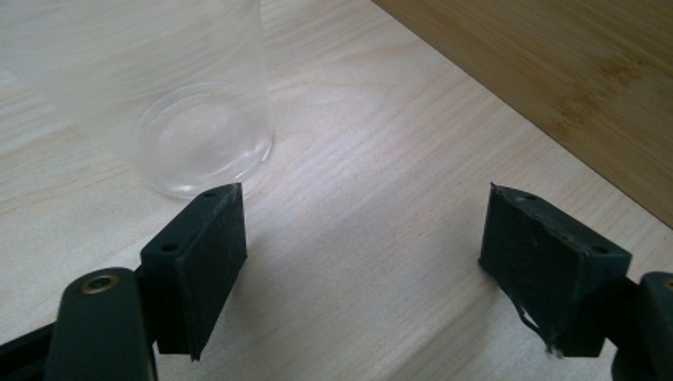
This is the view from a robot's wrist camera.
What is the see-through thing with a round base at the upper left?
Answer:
It looks like a clear plastic cup.
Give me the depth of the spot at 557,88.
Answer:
About 11.3 centimetres
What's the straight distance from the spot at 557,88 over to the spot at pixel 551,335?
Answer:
About 8.4 centimetres
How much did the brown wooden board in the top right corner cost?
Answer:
I can't tell its price from a photo.
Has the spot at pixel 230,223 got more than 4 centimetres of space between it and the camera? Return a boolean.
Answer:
True
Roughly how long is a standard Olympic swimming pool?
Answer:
50 metres
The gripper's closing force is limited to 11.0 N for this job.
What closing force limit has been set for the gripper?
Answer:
The closing force limit is 11.0 N.
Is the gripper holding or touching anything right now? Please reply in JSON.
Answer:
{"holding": null, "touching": null}
